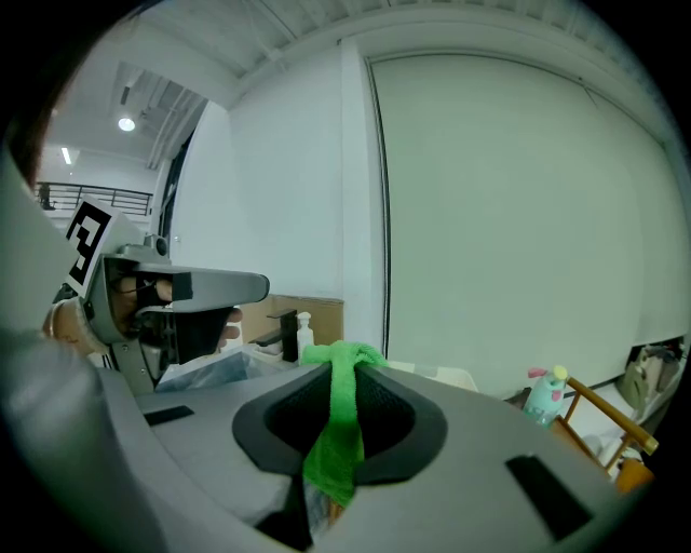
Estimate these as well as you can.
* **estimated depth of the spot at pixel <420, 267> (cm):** 62.2
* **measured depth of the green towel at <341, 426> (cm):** 9.0
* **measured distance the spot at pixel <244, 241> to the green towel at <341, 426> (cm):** 90.4
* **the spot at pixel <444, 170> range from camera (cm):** 55.5
